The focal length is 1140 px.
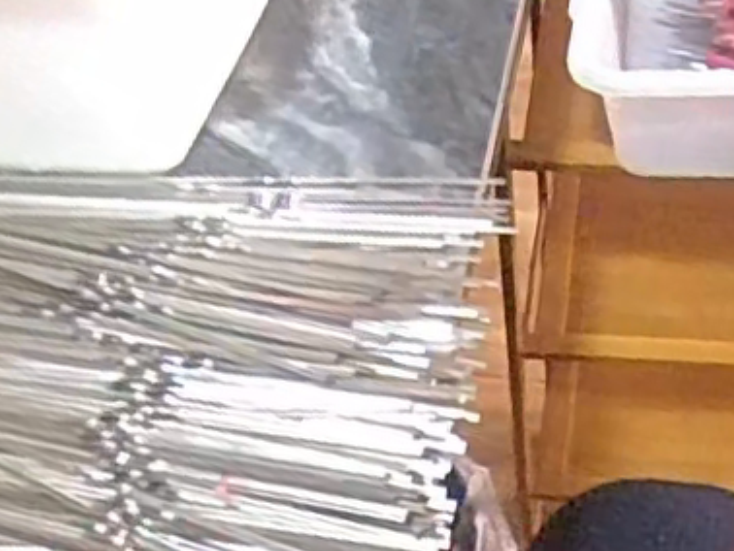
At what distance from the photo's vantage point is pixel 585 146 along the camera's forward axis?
0.671m

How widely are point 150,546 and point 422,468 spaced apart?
81mm

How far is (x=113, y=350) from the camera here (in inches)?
15.91

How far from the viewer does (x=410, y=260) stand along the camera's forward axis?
41.6 cm

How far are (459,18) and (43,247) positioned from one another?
210 mm

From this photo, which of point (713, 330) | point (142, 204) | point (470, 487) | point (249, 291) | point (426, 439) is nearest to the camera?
point (426, 439)

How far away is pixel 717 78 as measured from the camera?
567 mm

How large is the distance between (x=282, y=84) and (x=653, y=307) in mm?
409

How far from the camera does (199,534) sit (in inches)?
13.77

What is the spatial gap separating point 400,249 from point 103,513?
13.3 centimetres

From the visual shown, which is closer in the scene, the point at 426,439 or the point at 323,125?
the point at 426,439

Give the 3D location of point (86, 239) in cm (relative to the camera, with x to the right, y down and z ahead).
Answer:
(-10.1, -1.4, 44.1)

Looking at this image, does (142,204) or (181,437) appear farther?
(142,204)

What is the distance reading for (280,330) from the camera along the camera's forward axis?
1.294ft

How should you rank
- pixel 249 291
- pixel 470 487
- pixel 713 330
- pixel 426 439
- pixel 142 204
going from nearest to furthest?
pixel 426 439
pixel 249 291
pixel 142 204
pixel 713 330
pixel 470 487

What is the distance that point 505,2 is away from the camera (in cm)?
52.8

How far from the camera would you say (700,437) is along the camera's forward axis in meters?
0.942

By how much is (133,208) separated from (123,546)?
5.86 inches

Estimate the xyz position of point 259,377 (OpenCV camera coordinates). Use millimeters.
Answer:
(-33, 32, 383)

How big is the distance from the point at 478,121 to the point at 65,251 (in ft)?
0.551

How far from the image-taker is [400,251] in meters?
0.420

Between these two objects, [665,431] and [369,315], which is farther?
[665,431]

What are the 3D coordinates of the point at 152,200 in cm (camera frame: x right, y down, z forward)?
(-8.2, -3.0, 46.1)
